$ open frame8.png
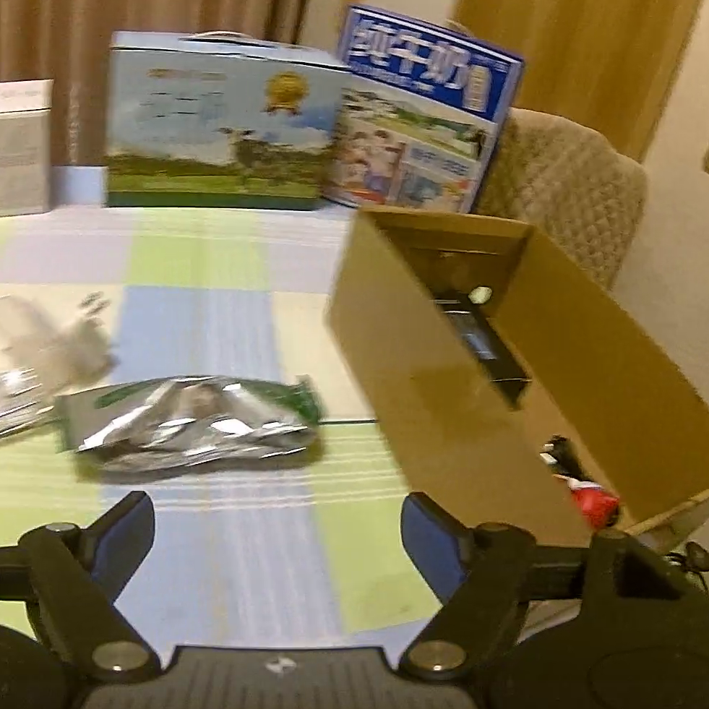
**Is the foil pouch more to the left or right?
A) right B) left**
B

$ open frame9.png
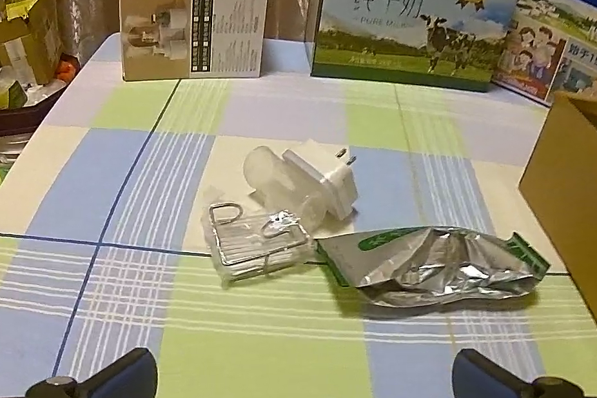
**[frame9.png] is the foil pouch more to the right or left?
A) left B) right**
B

